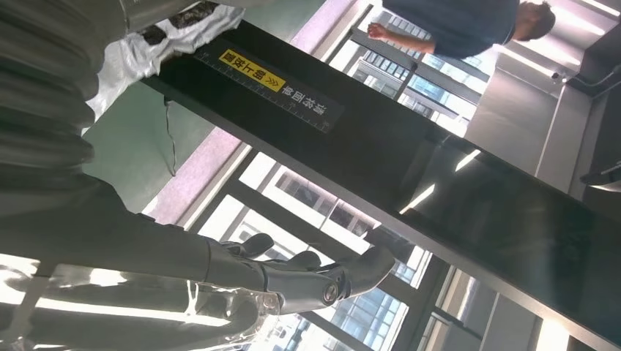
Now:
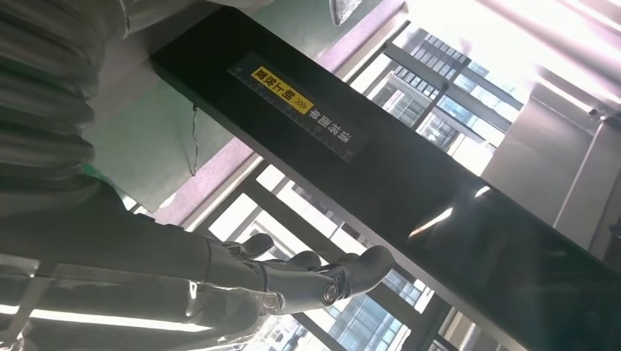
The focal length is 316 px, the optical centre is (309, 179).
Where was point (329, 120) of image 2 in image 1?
[302, 95]
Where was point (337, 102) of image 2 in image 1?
[308, 76]
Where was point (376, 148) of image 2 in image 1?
[352, 117]
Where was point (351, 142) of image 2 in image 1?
[326, 114]
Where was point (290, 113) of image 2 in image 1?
[263, 92]
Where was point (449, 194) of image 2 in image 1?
[429, 153]
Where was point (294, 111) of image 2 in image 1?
[266, 90]
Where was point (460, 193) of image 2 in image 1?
[440, 151]
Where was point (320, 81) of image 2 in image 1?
[289, 58]
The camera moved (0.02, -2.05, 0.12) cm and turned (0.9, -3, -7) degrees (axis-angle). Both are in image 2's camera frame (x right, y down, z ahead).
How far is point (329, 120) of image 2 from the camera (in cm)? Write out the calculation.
In image 1: (302, 95)
Lens distortion: small
Without the rotation = (302, 95) rotated by (-0.9, 3, 7) degrees = (328, 101)
Disparity in y = 101 - 120 = -19 px
Pixels from centre = 101 - 179 = -78 px
Depth = (focal length · move down - pixels from centre · move ahead) / disparity = (316 · (-2.05) - (-78) · 0.12) / (-19) = (-647.8 - (-9.36)) / (-19) = -638.44 / (-19) = 33.6 cm
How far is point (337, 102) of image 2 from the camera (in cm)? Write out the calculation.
In image 1: (308, 76)
Lens distortion: small
Without the rotation = (308, 76) rotated by (-0.9, 3, 7) degrees = (337, 83)
Disparity in y = 83 - 102 = -19 px
Pixels from centre = 83 - 179 = -96 px
Depth = (focal length · move down - pixels from centre · move ahead) / disparity = (316 · (-2.05) - (-96) · 0.12) / (-19) = (-647.8 - (-11.52)) / (-19) = -636.28 / (-19) = 33.5 cm
